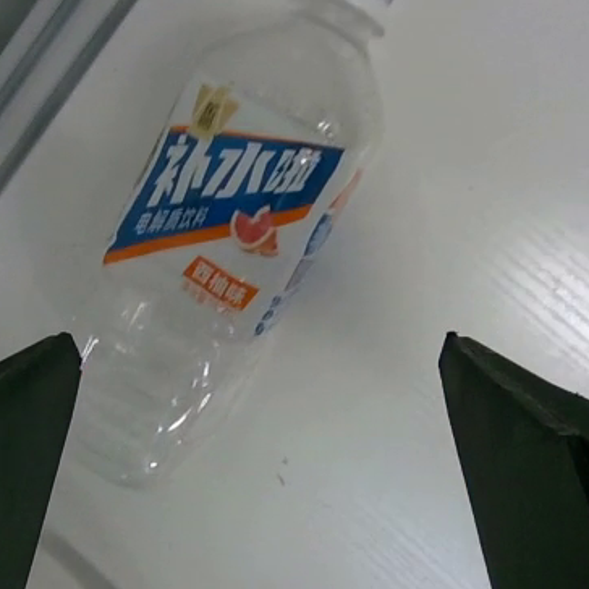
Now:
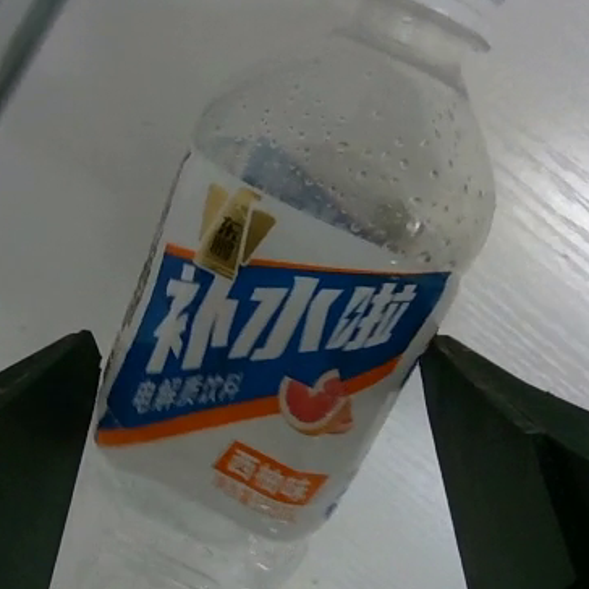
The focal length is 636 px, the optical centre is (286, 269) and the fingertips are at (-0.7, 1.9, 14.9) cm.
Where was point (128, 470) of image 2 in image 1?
[125, 279]
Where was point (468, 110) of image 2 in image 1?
[367, 65]
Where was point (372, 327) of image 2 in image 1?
[292, 178]
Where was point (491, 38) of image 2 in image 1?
[384, 26]
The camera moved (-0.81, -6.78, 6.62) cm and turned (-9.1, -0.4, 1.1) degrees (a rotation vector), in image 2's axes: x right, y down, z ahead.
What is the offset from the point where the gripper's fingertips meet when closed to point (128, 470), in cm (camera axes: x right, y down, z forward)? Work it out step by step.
Same point in image 1: (125, 279)
Lens distortion: small
With the camera's turn undone = (125, 279) rotated by (9.1, 0.4, -1.1) degrees = (127, 181)
Parallax in y = 181 - 470 = -289 px
Pixels from centre = 181 - 269 = -88 px
Depth = (focal length × move down - pixels from centre × move ahead) / parallax = (636 × (-6.78) - (-88) × 6.62) / (-289) = (-4312.08 - (-582.56)) / (-289) = -3729.52 / (-289) = 12.9 cm
Right of the camera = (x - centre x) × depth / focal length = (128 - 286) × 12.9 / 636 = -3.2 cm
Down from the camera = (y - centre y) × depth / focal length = (470 - 269) × 12.9 / 636 = 4.1 cm
Offset = (right, down, depth) - fingertips = (-3.2, 4.1, 12.9) - (-0.7, 1.9, 14.9) = (-2.5, 2.2, -2.0) cm
Between the fingers? maybe
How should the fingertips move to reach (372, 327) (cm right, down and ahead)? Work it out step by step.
Same point in image 1: (292, 178)
Lens distortion: small
With the camera's turn undone = (292, 178) rotated by (9.1, 0.4, -1.1) degrees = (294, 71)
Parallax in y = 71 - 327 = -256 px
Pixels from centre = 71 - 269 = -198 px
Depth = (focal length × move down - pixels from centre × move ahead) / parallax = (636 × (-6.78) - (-198) × 6.62) / (-256) = (-4312.08 - (-1310.76)) / (-256) = -3001.32 / (-256) = 11.7 cm
Right of the camera = (x - centre x) × depth / focal length = (372 - 286) × 11.7 / 636 = 1.6 cm
Down from the camera = (y - centre y) × depth / focal length = (327 - 269) × 11.7 / 636 = 1.1 cm
Offset = (right, down, depth) - fingertips = (1.6, 1.1, 11.7) - (-0.7, 1.9, 14.9) = (2.3, -0.8, -3.2) cm
Between the fingers? no
